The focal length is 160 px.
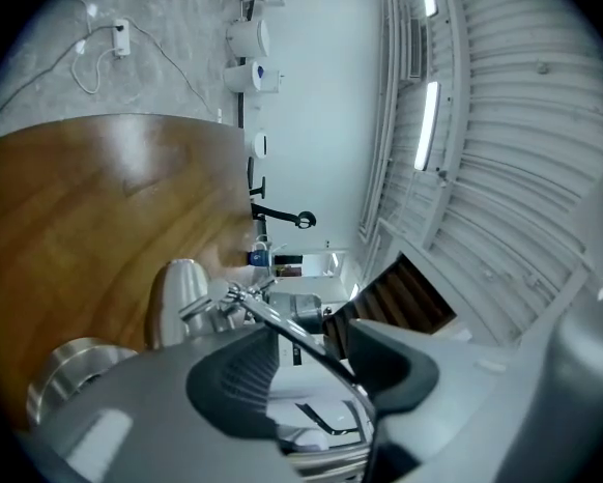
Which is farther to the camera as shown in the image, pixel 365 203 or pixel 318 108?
pixel 365 203

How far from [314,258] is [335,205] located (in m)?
2.394

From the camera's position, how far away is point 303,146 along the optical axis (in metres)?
2.362

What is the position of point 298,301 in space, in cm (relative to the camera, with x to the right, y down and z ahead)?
(-4.3, 88.1, 221.6)

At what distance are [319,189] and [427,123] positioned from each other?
6.310 ft

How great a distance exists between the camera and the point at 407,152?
2.018 meters

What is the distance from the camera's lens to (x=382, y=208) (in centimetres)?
288.2

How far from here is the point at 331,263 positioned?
16.164 ft

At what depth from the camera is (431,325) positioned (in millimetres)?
1333

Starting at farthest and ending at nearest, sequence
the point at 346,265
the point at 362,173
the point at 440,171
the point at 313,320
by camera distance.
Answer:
the point at 346,265
the point at 362,173
the point at 313,320
the point at 440,171

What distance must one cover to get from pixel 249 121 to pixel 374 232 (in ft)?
9.388

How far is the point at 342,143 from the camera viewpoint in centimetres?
236.7

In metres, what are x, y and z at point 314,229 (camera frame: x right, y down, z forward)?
(0.265, -0.246, 3.187)

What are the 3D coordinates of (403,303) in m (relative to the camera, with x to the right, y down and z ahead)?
(1.407, 0.854, 1.827)

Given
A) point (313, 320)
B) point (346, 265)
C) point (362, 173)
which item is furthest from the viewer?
point (346, 265)

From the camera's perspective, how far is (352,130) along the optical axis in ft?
7.402

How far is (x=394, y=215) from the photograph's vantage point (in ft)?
8.189

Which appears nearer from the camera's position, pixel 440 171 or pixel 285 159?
pixel 440 171

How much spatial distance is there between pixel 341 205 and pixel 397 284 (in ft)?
5.746

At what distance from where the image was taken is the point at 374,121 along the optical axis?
7.162 feet

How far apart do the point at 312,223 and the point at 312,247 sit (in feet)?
6.930

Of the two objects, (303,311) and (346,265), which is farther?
(346,265)

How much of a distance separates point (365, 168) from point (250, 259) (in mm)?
2819
